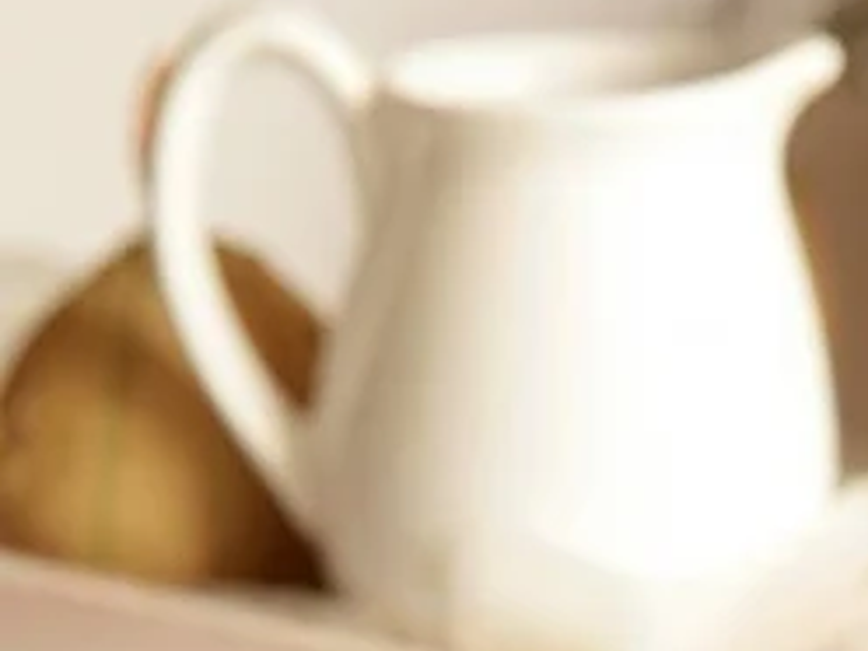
<question>Estimate depth: the spot at pixel <134, 463>. Measure in m. Roughly is fine. Return JSON.</question>
<answer>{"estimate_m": 0.94}</answer>
<question>Report the point-to-point distance between the spot at pixel <134, 463> and the white ceramic pitcher at <533, 309>. Measure in m. Roughly is fine. Return JSON.</question>
<answer>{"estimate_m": 0.12}</answer>
<question>Depth reading at the white ceramic pitcher? Measure in m. Roughly is fine. Return JSON.</question>
<answer>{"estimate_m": 0.87}</answer>
<question>Estimate the real-world distance between the spot at pixel <547, 621> and the spot at pixel <754, 411>. Measure in m. Roughly is fine. Return JSON.</question>
<answer>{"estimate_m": 0.06}</answer>
<question>At what distance from the camera does the spot at pixel <607, 162> appear? Measure in m. Roughly is fine. Return JSON.</question>
<answer>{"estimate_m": 0.86}</answer>
